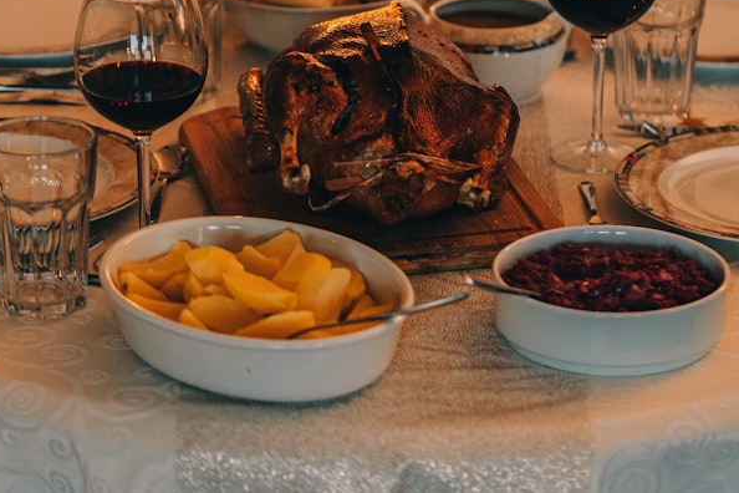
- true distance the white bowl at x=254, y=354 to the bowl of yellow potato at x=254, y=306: 0.05 metres
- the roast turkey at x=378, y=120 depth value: 1.68 metres
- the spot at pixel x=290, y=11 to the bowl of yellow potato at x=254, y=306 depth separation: 0.56 metres
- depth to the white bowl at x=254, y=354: 1.46 metres
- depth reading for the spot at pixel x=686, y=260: 1.59 metres
